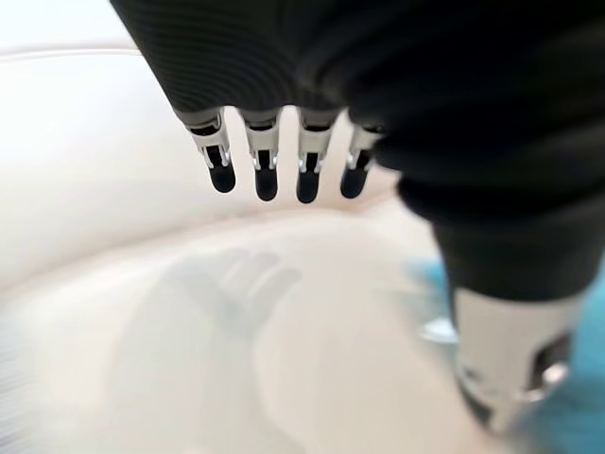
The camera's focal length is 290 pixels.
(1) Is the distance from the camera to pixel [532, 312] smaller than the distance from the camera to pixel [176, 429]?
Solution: Yes
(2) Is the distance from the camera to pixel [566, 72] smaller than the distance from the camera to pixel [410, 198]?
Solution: Yes
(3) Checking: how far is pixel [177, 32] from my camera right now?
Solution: Approx. 6cm
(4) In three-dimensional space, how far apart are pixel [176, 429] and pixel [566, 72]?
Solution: Approx. 16cm
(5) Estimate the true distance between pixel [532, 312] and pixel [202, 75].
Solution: Approx. 10cm
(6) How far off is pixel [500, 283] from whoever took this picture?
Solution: Approx. 7cm
